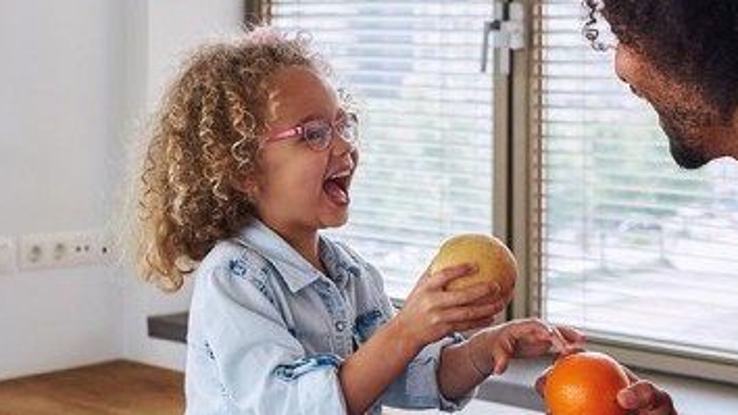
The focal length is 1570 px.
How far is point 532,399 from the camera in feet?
10.4

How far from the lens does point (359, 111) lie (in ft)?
8.59

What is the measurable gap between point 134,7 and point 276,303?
6.95 feet

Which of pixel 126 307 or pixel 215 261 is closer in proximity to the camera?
pixel 215 261

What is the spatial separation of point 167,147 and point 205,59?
0.13 meters

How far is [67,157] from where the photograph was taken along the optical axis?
4.00 metres

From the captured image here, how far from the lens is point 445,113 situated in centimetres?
377

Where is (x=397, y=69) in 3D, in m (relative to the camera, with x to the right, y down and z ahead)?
(0.07, -0.34, 3.88)

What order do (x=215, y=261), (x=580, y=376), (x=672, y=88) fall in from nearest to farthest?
1. (x=672, y=88)
2. (x=580, y=376)
3. (x=215, y=261)

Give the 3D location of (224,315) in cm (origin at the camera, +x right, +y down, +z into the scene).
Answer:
(-18, 14, 202)

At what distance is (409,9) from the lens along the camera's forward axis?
12.6ft

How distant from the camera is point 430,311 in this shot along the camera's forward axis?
6.07ft

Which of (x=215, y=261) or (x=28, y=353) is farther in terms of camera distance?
(x=28, y=353)

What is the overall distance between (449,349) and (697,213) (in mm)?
1299

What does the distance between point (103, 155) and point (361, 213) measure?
0.67 m

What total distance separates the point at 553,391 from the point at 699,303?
1.72 m

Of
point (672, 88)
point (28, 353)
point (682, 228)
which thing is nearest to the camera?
point (672, 88)

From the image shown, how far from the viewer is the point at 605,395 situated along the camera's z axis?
163cm

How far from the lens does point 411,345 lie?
1866 millimetres

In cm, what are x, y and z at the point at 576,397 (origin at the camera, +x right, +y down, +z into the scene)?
(22, 20, 164)

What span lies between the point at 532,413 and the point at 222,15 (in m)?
1.53

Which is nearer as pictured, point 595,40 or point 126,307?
point 595,40

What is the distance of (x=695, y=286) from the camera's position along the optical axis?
331cm
